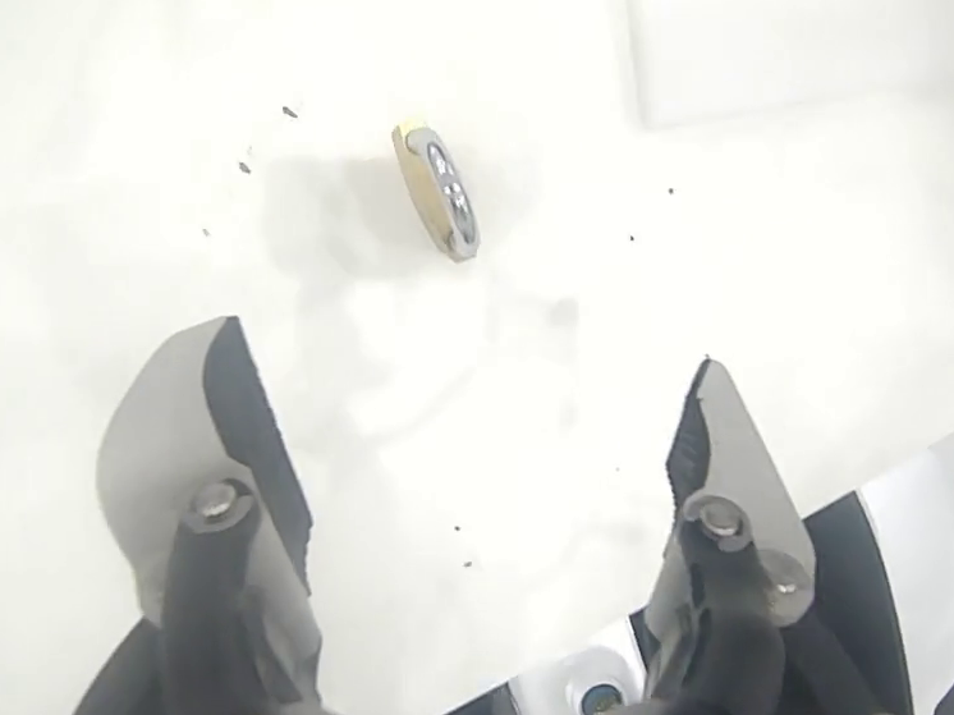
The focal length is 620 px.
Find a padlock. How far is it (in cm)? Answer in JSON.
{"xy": [435, 192], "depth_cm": 18.2}
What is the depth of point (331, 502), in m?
0.24
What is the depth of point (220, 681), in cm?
6.6
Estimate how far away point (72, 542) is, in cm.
22.3
